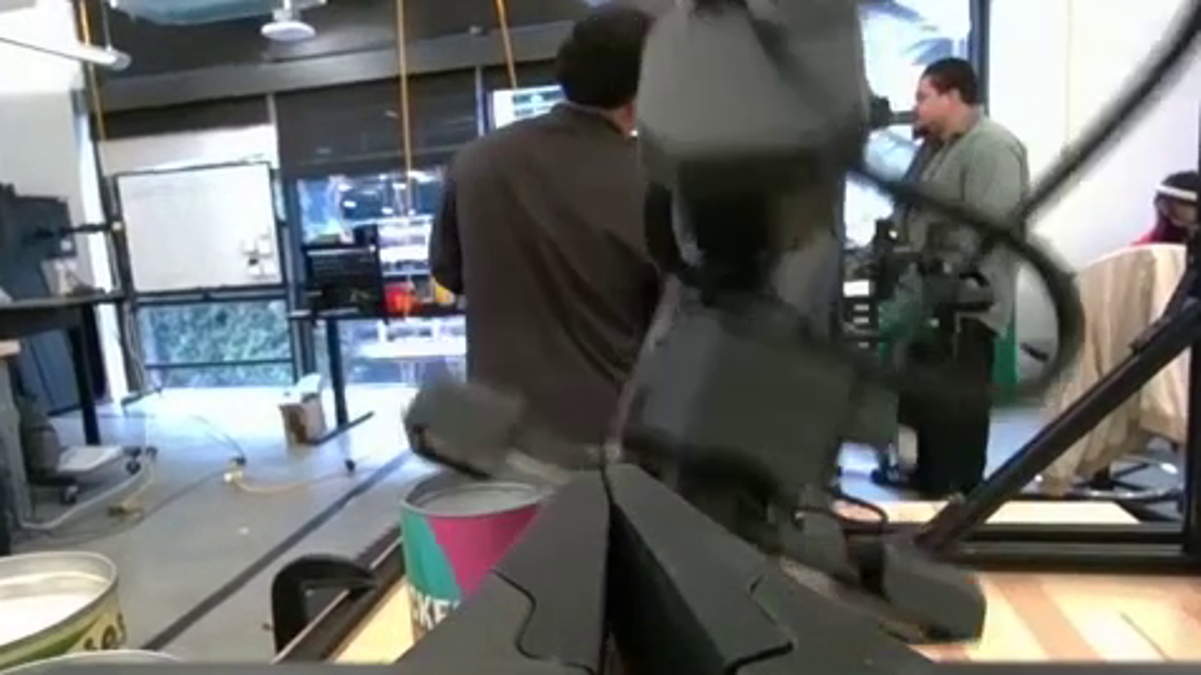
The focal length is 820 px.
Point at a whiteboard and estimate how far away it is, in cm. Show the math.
Position in the image: (200, 212)
Opposite edges: (195, 170), (205, 287)
Size in the image = √((205 − 195)² + (287 − 170)²) = 117 px
Real size ≈ 73.1 cm
Distance from the camera = focal length × real size ÷ size in the image = 820 × 73.1 ÷ 117 = 512.3 cm
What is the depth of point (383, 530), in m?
3.201
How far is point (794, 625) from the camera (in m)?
0.063
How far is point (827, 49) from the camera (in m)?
0.215
